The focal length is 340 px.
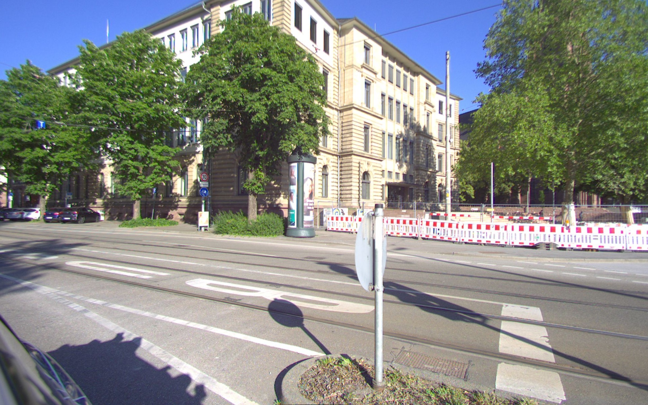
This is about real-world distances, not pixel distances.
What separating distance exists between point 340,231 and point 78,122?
18858 millimetres

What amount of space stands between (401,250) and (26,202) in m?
60.7

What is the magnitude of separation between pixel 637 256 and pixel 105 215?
1734 inches

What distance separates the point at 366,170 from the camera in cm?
3441

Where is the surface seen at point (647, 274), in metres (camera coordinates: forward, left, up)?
(8.60, -8.39, -1.81)

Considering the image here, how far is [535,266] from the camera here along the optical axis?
9.77 metres

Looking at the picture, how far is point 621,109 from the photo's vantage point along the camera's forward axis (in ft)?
73.9

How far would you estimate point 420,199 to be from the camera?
143 feet

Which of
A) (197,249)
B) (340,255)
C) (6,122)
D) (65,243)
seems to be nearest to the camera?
(340,255)

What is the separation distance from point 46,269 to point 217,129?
31.7 ft

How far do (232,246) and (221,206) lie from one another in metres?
14.9

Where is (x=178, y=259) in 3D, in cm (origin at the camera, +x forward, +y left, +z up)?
(993, 416, -168)

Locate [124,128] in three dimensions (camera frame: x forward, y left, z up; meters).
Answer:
(23.78, 13.77, 5.02)

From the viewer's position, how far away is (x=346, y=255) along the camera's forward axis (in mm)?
11373

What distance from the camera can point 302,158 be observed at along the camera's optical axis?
59.7 feet

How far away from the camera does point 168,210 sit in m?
32.6

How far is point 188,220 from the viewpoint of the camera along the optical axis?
31.0m

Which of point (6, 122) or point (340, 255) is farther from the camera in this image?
point (6, 122)

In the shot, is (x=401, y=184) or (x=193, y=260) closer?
(x=193, y=260)

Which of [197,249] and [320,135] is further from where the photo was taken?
[320,135]

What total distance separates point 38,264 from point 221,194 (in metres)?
19.8

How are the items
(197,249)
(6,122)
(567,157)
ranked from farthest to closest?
1. (6,122)
2. (567,157)
3. (197,249)

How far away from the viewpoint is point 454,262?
10.1m
